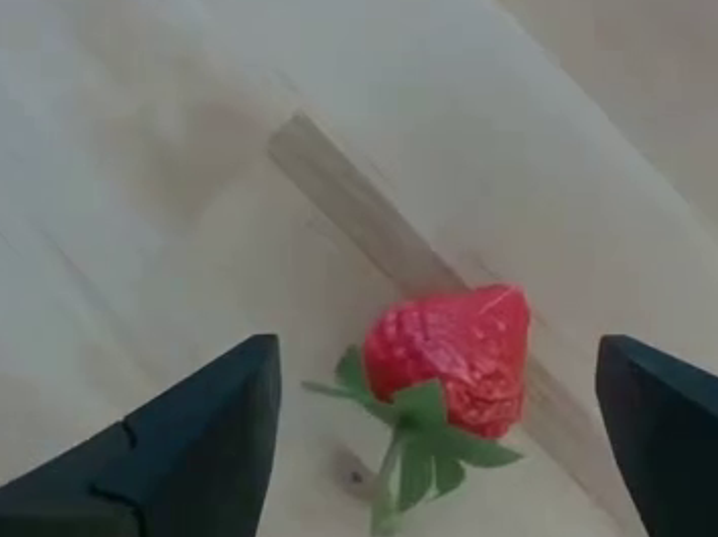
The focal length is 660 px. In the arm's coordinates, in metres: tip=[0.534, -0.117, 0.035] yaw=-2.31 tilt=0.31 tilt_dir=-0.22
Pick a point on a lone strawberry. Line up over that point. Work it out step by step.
Lone strawberry: pixel (447, 361)
Going straight down, the gripper lands at: (461, 348)
Offset right in the picture ~ -0.002 m
Offset up in the picture ~ -0.002 m
Picture right, in the arm's axes = (cos(yaw), sin(yaw)) = (cos(-2.31), sin(-2.31)) = (-0.674, -0.739)
Picture up, in the arm's axes = (-sin(yaw), cos(yaw)) = (0.739, -0.674)
Move = offset right * picture right + offset up * picture up = -0.002 * (-0.674, -0.739) + (-0.002) * (0.739, -0.674) = (0.000, 0.003) m
Target = tip + move = (0.534, -0.117) + (0.000, 0.003) = (0.534, -0.114) m
Distance to move = sqrt(0.000**2 + 0.003**2) = 0.003 m
Lined up before moving (within 0.02 m)? 0.003 < 0.02, so yes
